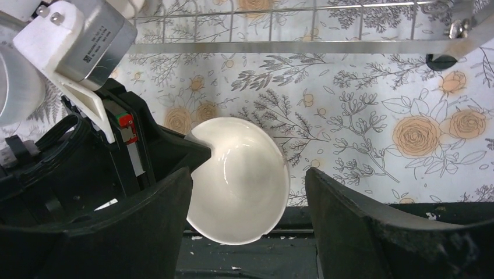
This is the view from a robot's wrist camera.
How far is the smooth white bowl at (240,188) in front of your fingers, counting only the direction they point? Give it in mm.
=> 45 mm.
